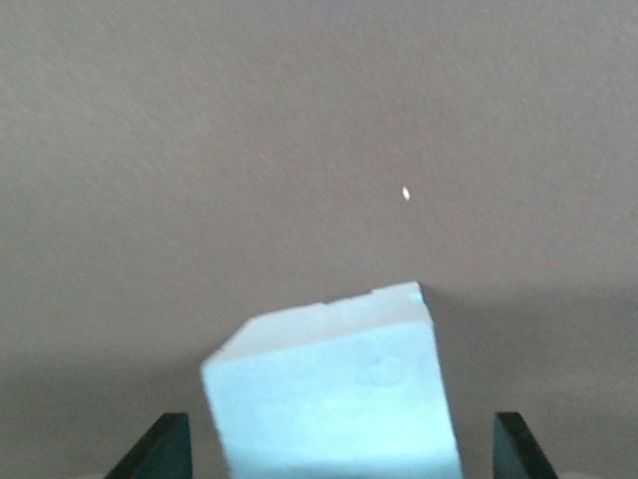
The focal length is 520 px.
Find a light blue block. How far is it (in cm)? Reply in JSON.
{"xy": [325, 394], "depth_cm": 13.3}
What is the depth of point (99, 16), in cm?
18.4
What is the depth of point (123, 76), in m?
0.186
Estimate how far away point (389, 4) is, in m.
0.183
